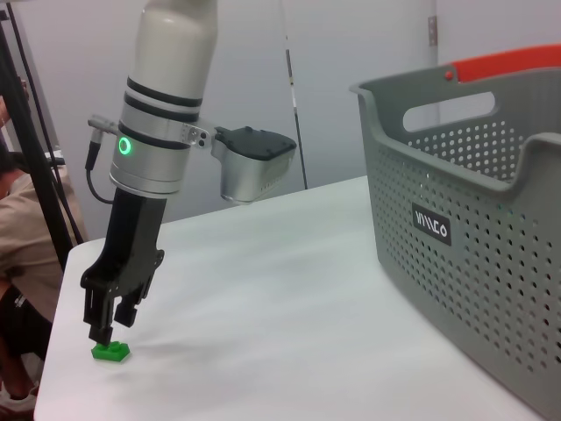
> What's the range from the camera to the spot at (272, 217)? Give it in mm.
about 775 millimetres
> Now determine: the spot at (210, 305) or the spot at (39, 198), which is farther from the camera?
the spot at (39, 198)
> Quick one: depth of the spot at (414, 213)? Give it in mm.
about 445 millimetres
> which is nearer, the spot at (387, 231) or the spot at (61, 15)
the spot at (387, 231)
> What's the range from the camera to the spot at (179, 394)? Give it in mm.
about 439 millimetres
> Say how far the spot at (272, 217) is from the spot at (414, 213). Give it in mm.
about 353 millimetres
> How far would I have to move to get from the spot at (387, 231) to the spot at (39, 198) in a straight line? Give it in mm.
about 871 millimetres
